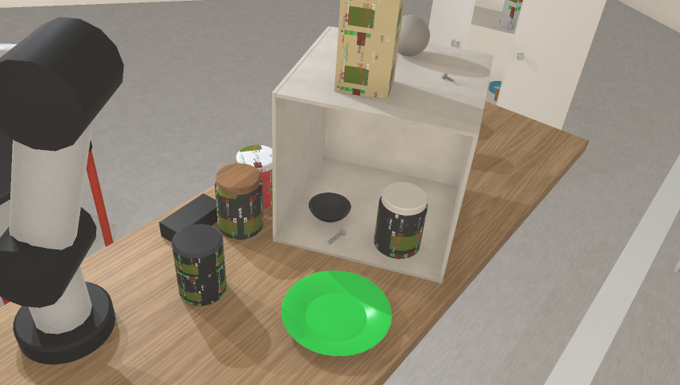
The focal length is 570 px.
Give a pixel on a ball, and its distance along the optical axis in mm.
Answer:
[413, 35], 925 mm

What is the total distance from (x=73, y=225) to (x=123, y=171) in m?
1.829

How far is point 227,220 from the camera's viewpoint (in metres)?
0.982

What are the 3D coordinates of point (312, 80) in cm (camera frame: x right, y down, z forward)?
(-4.2, -17.1, 87.8)

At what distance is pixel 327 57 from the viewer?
948 millimetres

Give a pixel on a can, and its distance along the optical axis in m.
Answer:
(200, 264), 0.830 m

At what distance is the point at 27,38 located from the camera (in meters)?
0.576

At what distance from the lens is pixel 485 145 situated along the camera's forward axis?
1317 millimetres

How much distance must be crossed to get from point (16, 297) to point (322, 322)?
0.415 metres

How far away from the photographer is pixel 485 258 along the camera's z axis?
101.8 centimetres

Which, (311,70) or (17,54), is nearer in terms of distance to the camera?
(17,54)

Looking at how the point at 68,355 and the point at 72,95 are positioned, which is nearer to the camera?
the point at 72,95

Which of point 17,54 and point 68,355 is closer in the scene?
point 17,54

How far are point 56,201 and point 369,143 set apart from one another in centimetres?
65.6

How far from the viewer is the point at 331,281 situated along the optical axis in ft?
3.054

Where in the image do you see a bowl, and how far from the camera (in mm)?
(329, 207), 1085 mm

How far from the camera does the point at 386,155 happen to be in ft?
3.867

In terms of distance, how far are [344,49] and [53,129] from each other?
1.325 ft

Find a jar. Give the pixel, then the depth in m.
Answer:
(239,201), 0.954 m

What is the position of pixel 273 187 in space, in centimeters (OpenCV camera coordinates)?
(-10.9, -0.9, 94.2)

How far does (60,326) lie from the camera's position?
0.781 metres
